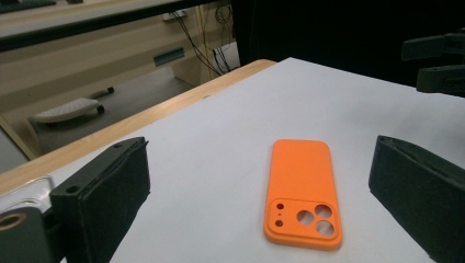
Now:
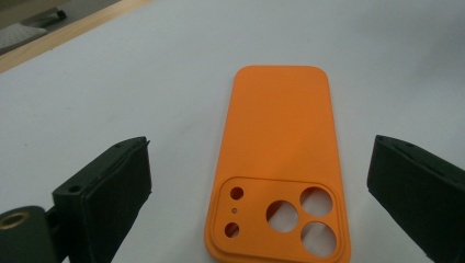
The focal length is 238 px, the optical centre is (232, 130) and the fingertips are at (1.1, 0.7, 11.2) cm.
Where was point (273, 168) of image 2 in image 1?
[299, 194]
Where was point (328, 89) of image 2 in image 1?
[329, 153]
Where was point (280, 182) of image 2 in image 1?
[303, 201]
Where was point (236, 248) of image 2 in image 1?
[282, 231]
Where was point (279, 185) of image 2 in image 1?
[302, 203]
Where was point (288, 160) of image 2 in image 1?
[307, 190]
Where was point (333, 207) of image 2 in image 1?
[332, 214]
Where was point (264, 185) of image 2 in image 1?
[295, 202]
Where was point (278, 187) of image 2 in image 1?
[302, 203]
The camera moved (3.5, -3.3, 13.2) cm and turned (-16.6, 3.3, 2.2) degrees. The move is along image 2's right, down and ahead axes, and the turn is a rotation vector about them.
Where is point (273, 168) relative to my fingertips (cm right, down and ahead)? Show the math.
Match in image 1: (299, 194)
Lens distortion: small
Corrected for the turn = (299, 194) rotated by (16.6, -3.3, -2.2) degrees = (283, 121)
Disparity in y = 121 − 168 = -47 px
Pixels from centre = 121 − 130 = -9 px
Depth = (focal length × move down − pixels from centre × move ahead) / disparity = (238 × (-3.3) − (-9) × 13.2) / (-47) = (-785.4 − (-118.8)) / (-47) = -666.6 / (-47) = 14.2 cm
Right of the camera = (x − centre x) × depth / focal length = (273 − 232) × 14.2 / 238 = 2.4 cm
Down from the camera = (y − centre y) × depth / focal length = (168 − 130) × 14.2 / 238 = 2.3 cm
Offset = (right, down, depth) − fingertips = (2.4, 2.3, 14.2) − (1.1, 0.7, 11.2) = (1.3, 1.6, 3.0) cm
Between the fingers? no
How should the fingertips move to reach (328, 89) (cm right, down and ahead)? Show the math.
Match in image 1: (329, 153)
Lens distortion: small
Corrected for the turn = (329, 153) rotated by (16.6, -3.3, -2.2) degrees = (314, 80)
Disparity in x = 314 − 328 = -14 px
Pixels from centre = 314 − 232 = 82 px
Depth = (focal length × move right − pixels from centre × move ahead) / disparity = (238 × 3.5 − 82 × 13.2) / (-14) = (833 − 1082.4) / (-14) = -249.4 / (-14) = 17.8 cm
Right of the camera = (x − centre x) × depth / focal length = (328 − 232) × 17.8 / 238 = 7.2 cm
Down from the camera = (y − centre y) × depth / focal length = (89 − 130) × 17.8 / 238 = -3.1 cm
Offset = (right, down, depth) − fingertips = (7.2, -3.1, 17.8) − (1.1, 0.7, 11.2) = (6.1, -3.8, 6.6) cm
Between the fingers? no
